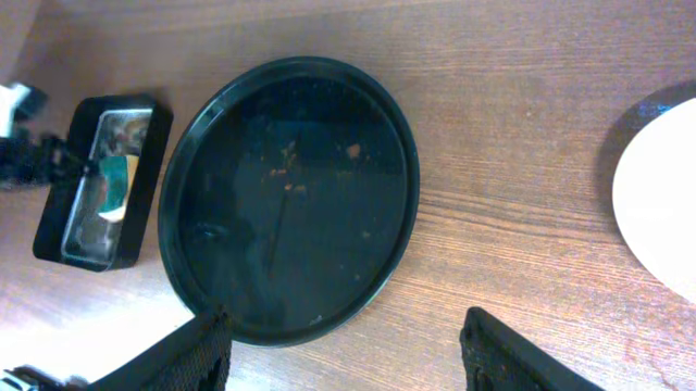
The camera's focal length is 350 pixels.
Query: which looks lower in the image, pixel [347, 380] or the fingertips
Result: pixel [347, 380]
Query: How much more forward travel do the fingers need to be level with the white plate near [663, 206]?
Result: 0.20 m
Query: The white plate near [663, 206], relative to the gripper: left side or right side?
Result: right
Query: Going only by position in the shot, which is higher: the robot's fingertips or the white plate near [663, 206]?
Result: the white plate near [663, 206]
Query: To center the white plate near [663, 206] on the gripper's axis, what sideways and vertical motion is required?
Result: right by 0.28 m / down by 0.07 m
